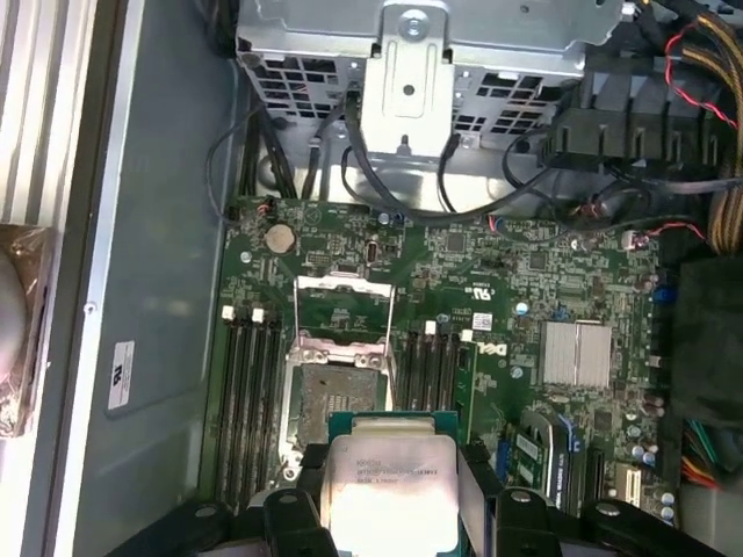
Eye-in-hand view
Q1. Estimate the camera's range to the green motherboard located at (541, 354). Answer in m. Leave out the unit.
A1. 0.312

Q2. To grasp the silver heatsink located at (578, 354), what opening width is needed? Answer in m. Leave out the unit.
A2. 0.047

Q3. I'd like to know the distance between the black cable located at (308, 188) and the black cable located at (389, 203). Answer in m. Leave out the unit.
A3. 0.081

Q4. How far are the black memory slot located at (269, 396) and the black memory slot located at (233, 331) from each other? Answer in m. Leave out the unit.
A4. 0.051

